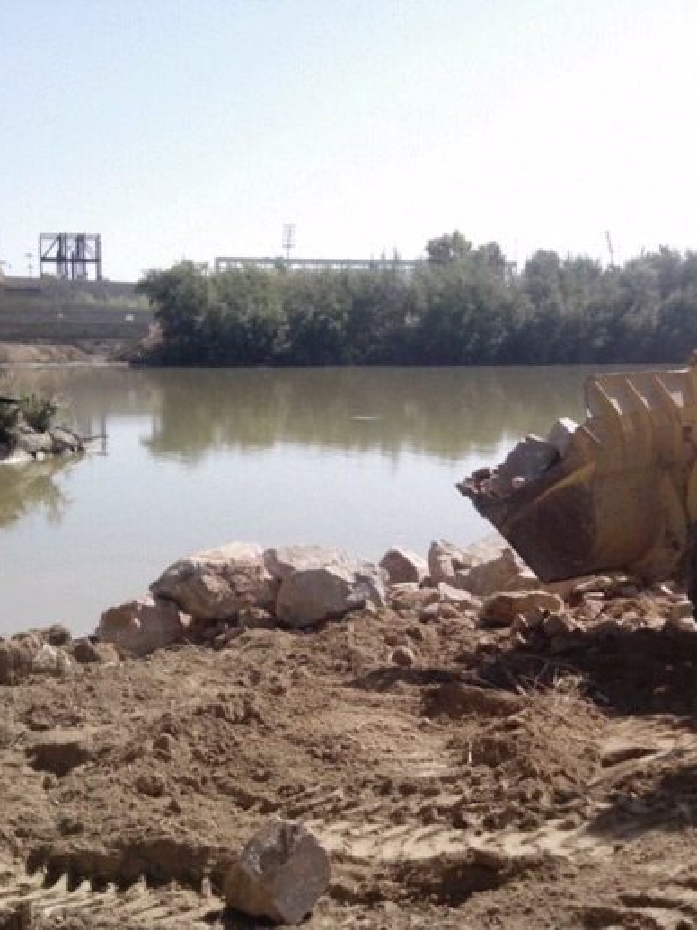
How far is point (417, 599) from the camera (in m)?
8.55
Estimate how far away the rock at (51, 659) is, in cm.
715.6
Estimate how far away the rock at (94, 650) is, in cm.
755.9
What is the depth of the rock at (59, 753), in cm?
555.1
